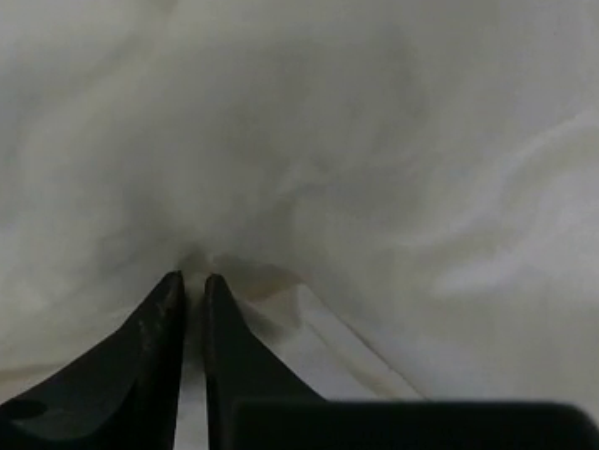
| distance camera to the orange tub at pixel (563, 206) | Not visible. |
